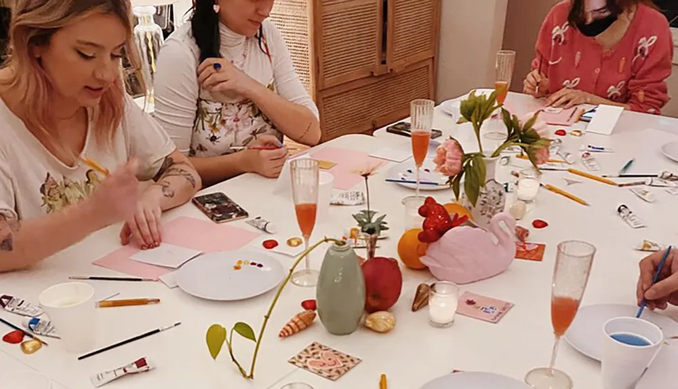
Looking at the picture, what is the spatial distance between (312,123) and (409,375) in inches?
50.8

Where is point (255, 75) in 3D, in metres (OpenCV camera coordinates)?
(-0.28, -0.39, 2.21)

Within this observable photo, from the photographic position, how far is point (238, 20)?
6.79 ft

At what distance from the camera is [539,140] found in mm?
1475

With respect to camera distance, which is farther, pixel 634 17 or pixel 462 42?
pixel 462 42

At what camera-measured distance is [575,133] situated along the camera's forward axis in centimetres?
231

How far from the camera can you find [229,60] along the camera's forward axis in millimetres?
2129

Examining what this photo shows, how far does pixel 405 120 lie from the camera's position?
2.46 metres

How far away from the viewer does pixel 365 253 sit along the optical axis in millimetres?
1480

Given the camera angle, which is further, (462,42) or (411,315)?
(462,42)

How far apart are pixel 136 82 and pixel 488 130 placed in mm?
1610

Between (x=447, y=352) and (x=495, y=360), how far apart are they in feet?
0.27

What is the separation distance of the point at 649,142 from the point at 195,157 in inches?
58.5

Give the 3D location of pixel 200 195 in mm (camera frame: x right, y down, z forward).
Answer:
(-370, 2, 1796)

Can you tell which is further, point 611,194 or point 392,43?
point 392,43

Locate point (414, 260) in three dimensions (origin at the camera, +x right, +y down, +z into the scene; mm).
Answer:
(158, 137, 1406)

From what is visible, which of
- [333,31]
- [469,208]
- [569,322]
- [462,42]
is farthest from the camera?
[462,42]

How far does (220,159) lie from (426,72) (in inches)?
105

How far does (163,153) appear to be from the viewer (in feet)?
6.10

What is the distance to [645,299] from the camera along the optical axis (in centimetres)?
125

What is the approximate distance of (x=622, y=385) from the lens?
103 centimetres

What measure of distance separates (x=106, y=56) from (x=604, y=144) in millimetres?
1569

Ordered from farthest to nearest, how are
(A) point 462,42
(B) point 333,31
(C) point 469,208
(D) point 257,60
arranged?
(A) point 462,42, (B) point 333,31, (D) point 257,60, (C) point 469,208
